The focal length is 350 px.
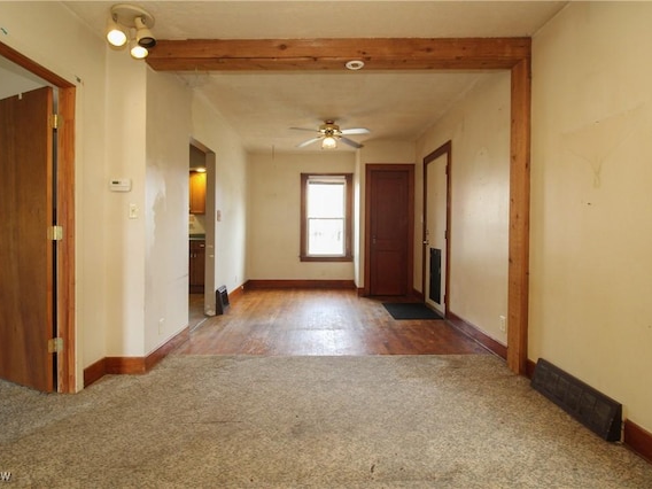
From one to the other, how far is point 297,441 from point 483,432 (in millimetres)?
1037

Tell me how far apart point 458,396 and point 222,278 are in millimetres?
3618

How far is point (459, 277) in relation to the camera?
414 cm

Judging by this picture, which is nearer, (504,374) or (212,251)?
(504,374)

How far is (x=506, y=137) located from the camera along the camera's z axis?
3.11 m

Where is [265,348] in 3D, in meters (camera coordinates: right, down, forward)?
(-0.58, 1.00, 3.38)

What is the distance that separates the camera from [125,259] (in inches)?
107

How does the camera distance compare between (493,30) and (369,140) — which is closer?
(493,30)

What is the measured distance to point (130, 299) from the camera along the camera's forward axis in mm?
2721

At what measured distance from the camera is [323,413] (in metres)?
2.18

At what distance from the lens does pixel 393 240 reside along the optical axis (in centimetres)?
617

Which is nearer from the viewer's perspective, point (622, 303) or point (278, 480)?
point (278, 480)

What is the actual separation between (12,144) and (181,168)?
1314mm

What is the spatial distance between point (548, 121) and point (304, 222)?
5.06 meters

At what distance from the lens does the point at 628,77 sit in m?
1.92

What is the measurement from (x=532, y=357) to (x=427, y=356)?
2.66 feet

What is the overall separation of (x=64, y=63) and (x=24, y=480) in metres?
2.39

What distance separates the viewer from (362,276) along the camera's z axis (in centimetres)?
619

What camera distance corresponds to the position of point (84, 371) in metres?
2.48

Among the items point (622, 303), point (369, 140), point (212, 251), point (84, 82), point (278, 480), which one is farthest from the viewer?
point (369, 140)

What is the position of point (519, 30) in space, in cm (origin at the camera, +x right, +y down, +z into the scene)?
(142, -158, 266)

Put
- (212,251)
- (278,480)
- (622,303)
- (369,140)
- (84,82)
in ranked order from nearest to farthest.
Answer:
(278,480)
(622,303)
(84,82)
(212,251)
(369,140)

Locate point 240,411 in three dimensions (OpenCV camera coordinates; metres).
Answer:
(-0.54, 1.04, 2.19)
